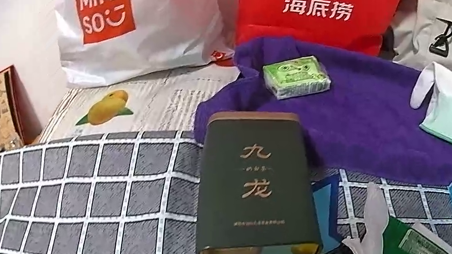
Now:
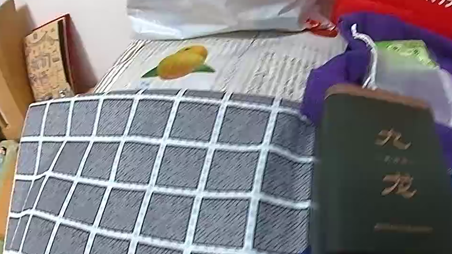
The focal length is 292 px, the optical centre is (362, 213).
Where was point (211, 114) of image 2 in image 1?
[128, 151]
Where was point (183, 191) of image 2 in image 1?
[111, 218]
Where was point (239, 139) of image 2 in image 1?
[150, 170]
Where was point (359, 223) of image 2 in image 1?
[221, 223]
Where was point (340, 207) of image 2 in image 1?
[208, 212]
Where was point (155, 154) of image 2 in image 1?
[88, 191]
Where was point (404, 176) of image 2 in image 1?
[262, 181]
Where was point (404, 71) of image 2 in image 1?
[293, 88]
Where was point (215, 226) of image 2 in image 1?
[134, 244]
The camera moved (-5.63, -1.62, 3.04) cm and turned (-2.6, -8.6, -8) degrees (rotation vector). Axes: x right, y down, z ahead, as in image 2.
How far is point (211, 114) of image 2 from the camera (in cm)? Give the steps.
In image 1: (128, 151)
Lens distortion: too large to triangulate
Estimated depth ≈ 20.0 cm
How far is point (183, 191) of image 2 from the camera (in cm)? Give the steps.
In image 1: (111, 218)
Lens distortion: too large to triangulate
Estimated depth ≈ 17.8 cm
